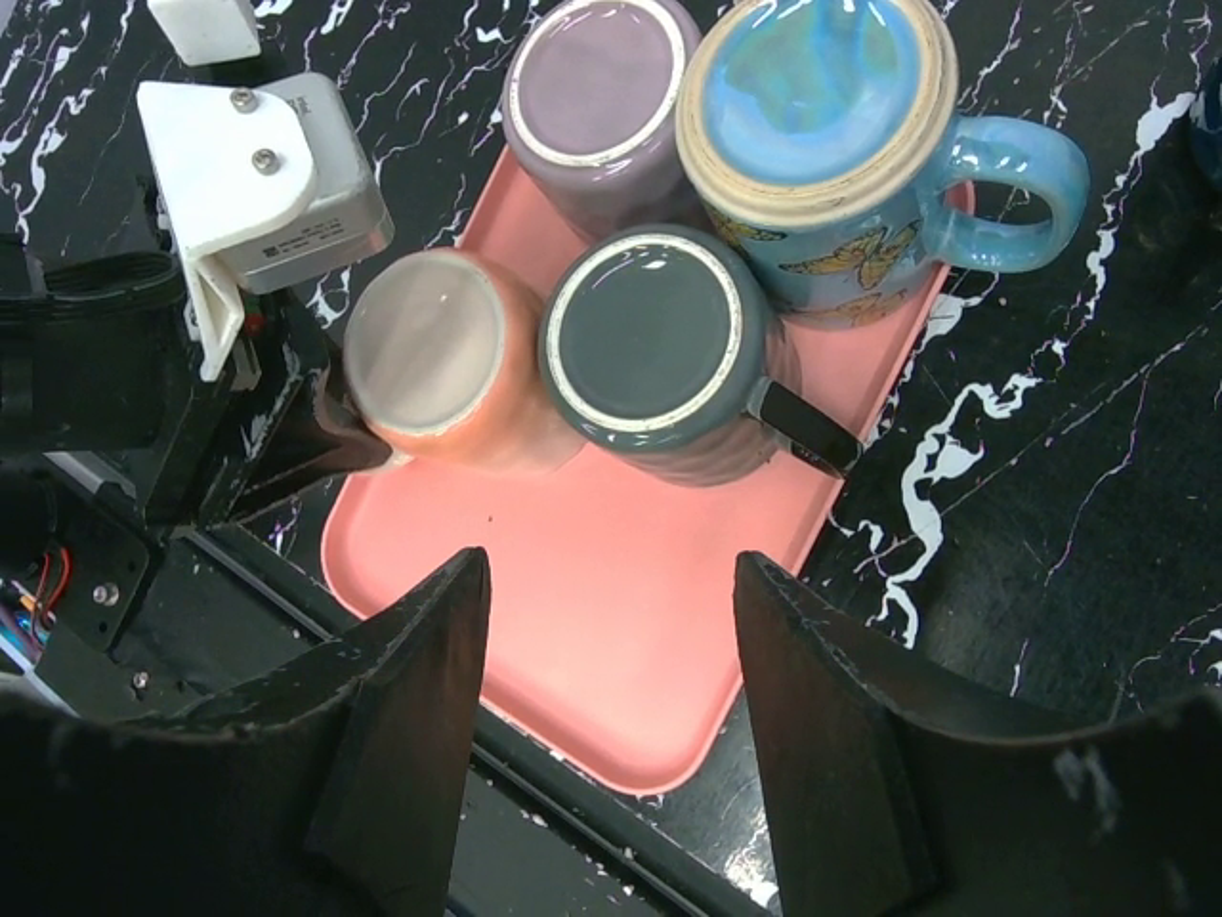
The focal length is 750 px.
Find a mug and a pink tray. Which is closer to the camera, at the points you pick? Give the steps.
Mug: pixel (825, 144), depth ≈ 21.6 cm
Pink tray: pixel (613, 654), depth ≈ 33.7 cm
Depths: 21.6 < 33.7
Closer: mug
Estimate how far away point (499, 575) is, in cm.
36.0
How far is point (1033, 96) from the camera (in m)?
0.311
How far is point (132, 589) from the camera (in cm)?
42.7
